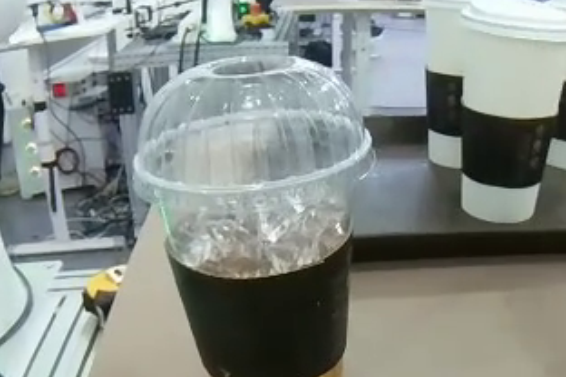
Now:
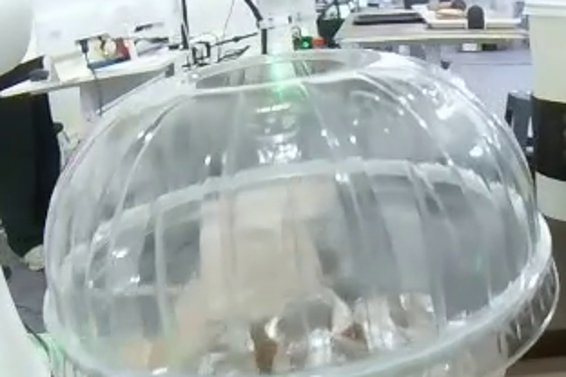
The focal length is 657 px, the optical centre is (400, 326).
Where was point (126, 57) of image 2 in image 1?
[73, 20]
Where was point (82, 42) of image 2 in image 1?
[33, 6]
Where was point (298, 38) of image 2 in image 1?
[236, 4]
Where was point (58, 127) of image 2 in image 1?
[2, 88]
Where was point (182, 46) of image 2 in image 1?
[125, 10]
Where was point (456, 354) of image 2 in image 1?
[317, 183]
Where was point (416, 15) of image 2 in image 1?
out of view
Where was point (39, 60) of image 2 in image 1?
out of view
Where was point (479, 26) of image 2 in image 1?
out of view
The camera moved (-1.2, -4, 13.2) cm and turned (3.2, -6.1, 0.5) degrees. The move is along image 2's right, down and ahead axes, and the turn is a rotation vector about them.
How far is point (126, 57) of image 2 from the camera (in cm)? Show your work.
Match in image 1: (73, 20)
Lens distortion: too large to triangulate
Depth ≈ 189.1 cm
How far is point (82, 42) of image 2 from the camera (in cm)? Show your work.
Match in image 1: (33, 6)
Lens distortion: too large to triangulate
Depth ≈ 177.7 cm
